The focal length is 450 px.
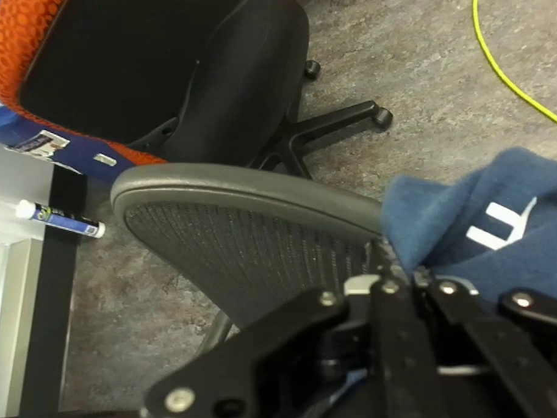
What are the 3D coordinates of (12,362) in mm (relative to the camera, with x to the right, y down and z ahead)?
(-860, 498, 1515)

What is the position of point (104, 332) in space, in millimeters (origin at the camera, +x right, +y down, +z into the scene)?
(-601, 429, 1599)

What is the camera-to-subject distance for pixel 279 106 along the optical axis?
894 millimetres

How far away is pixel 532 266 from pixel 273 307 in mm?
270

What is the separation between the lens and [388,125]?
1.186 m

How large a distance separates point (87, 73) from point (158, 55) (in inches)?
4.37

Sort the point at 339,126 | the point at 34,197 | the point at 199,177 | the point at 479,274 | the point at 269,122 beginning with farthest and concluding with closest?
1. the point at 34,197
2. the point at 339,126
3. the point at 269,122
4. the point at 199,177
5. the point at 479,274

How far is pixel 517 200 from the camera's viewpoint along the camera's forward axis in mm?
150

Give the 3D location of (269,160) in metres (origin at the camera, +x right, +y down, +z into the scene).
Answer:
(-0.024, -0.132, 1.232)

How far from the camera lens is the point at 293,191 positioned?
0.240 m

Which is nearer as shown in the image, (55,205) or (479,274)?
(479,274)

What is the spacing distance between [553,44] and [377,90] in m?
0.436

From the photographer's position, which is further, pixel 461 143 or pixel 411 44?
pixel 411 44

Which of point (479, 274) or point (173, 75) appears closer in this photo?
point (479, 274)

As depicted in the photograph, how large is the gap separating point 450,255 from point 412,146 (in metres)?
1.044

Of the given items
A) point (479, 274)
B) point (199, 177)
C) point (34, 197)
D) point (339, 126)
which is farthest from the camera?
point (34, 197)

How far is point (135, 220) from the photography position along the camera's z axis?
37.4 cm

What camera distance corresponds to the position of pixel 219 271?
1.259 feet

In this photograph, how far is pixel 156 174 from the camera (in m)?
0.315

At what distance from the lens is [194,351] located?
1.379 metres

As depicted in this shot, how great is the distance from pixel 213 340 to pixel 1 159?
135.0cm

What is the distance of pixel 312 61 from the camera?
53.01 inches

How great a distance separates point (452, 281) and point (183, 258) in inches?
12.07
